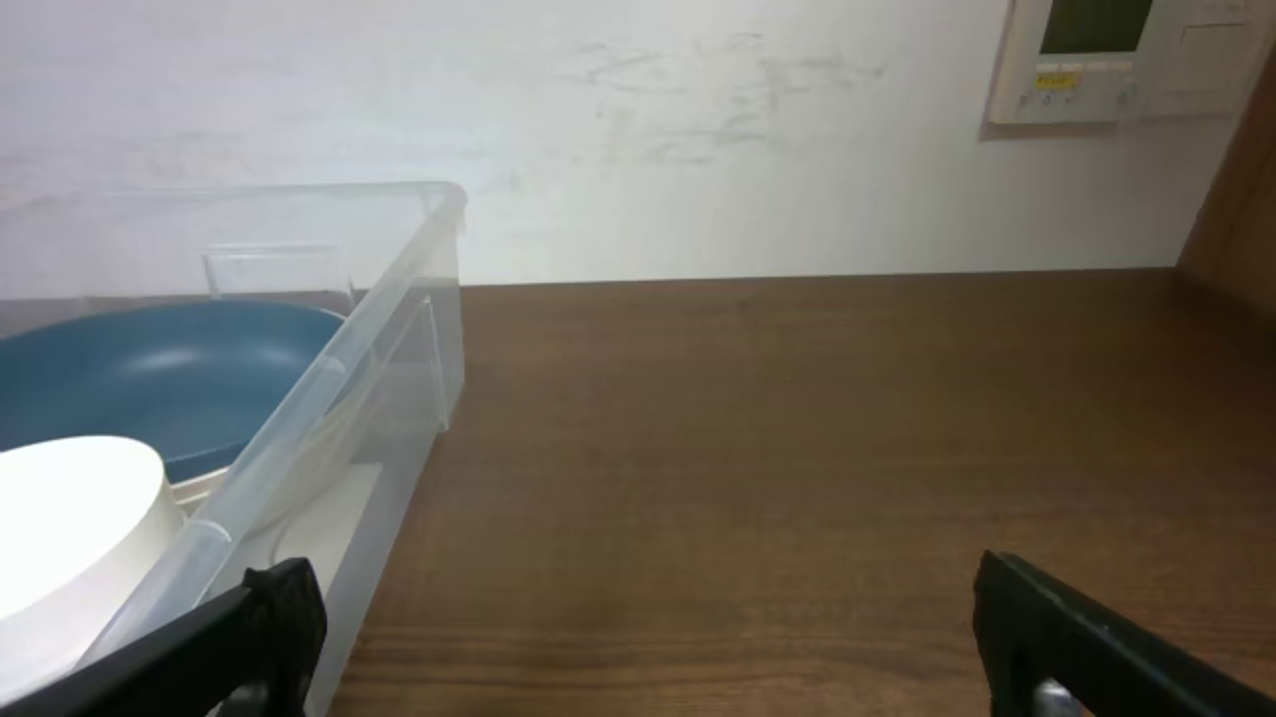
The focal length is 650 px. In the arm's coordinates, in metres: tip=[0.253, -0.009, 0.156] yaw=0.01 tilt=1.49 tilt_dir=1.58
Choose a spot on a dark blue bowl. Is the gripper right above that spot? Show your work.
Dark blue bowl: at (174, 375)
Where the gripper would land: below the picture
Gap right in the picture ≈ -0.295 m
Gap up in the picture ≈ 0.281 m
Picture right, in the arm's axes = (cos(yaw), sin(yaw)) = (cos(0.01), sin(0.01)) = (1.000, 0.010)
Picture up, in the arm's axes = (-sin(yaw), cos(yaw)) = (-0.010, 1.000)
Move = gap right × picture right + gap up × picture up = -0.295 × (1.000, 0.010) + 0.281 × (-0.010, 1.000) = (-0.298, 0.278) m
Target = tip + move = (0.253, -0.009) + (-0.298, 0.278) = (-0.045, 0.269) m
Distance to move = √((-0.298)² + 0.278²) = 0.408 m
Lined up (within 0.02 m)? 0.408 ≥ 0.02, so no
